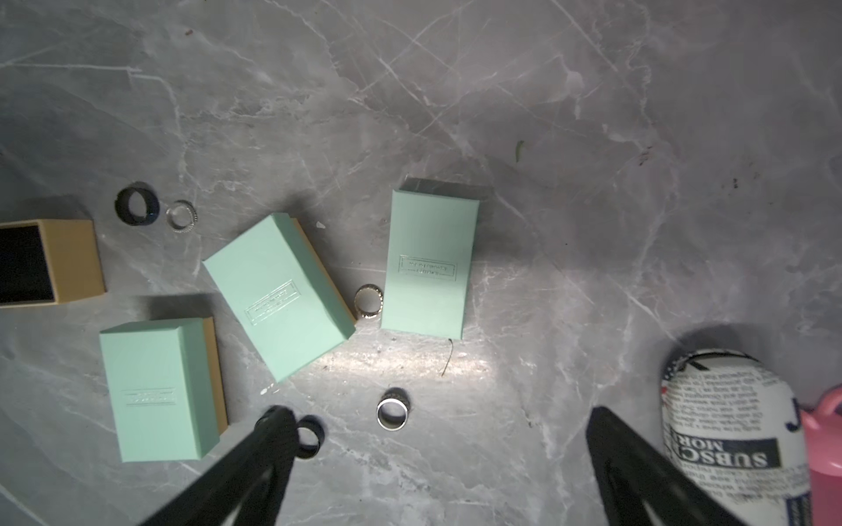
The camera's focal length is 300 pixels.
the small mint-green box at (x=159, y=357) side relative to gripper (left/right): left
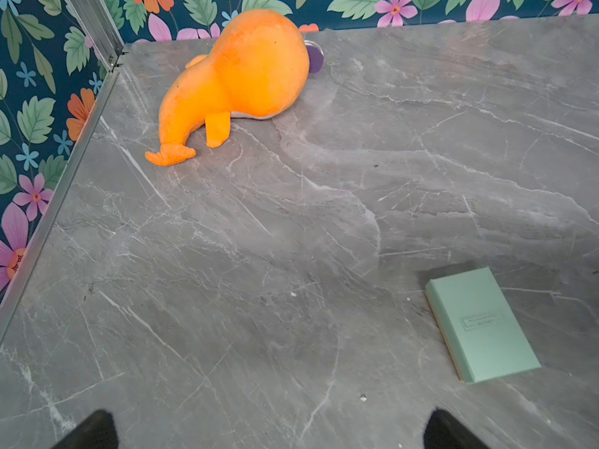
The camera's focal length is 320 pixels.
the mint-green box at (x=488, y=345) side relative to gripper (left/right): right
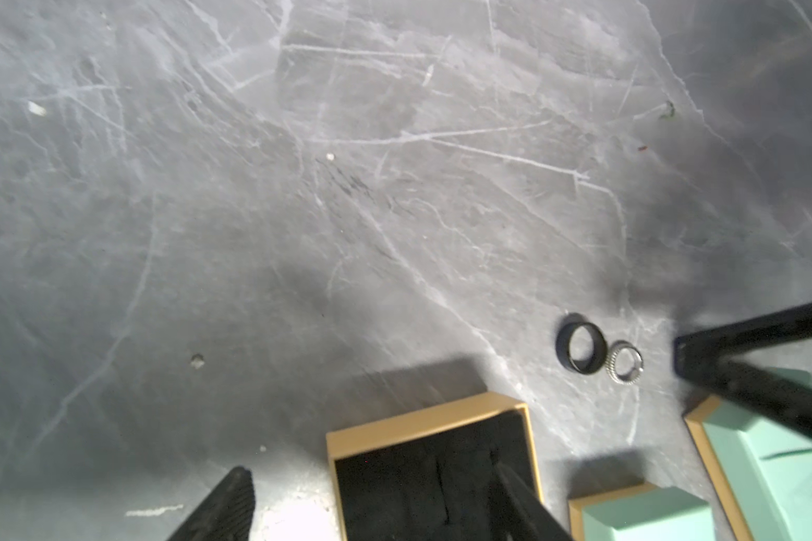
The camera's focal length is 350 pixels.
the tan box at (x=412, y=426) side relative to gripper (left/right): right
